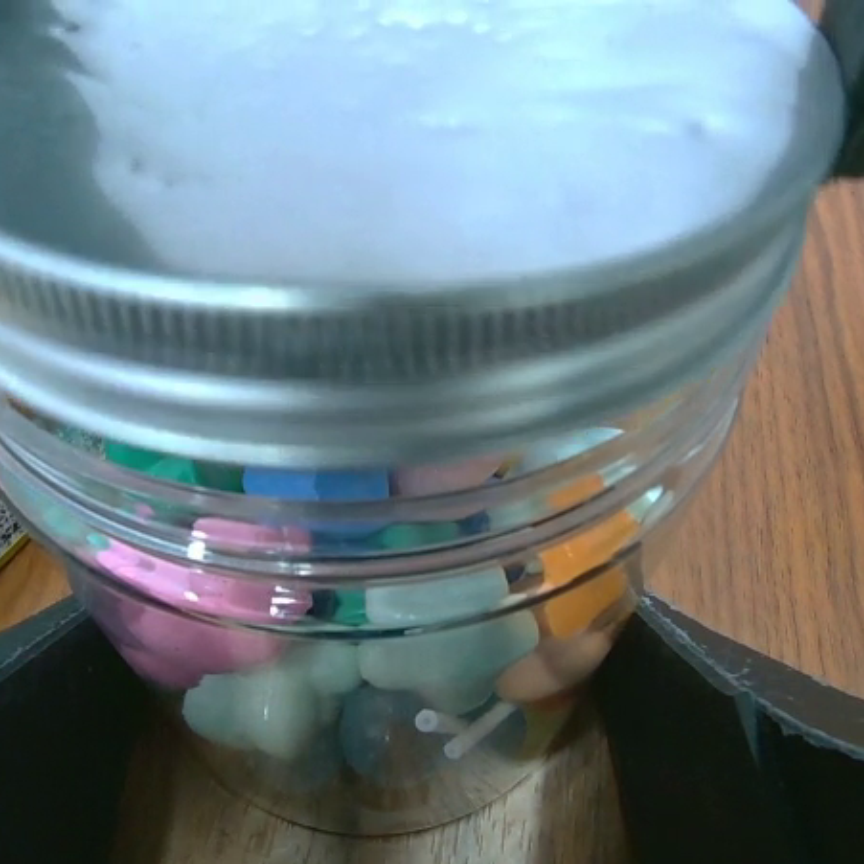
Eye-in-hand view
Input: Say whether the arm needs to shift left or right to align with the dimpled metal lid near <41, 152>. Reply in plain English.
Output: The lateral correction needed for the dimpled metal lid near <41, 152> is to the left.
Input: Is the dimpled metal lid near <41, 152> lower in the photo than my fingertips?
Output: No.
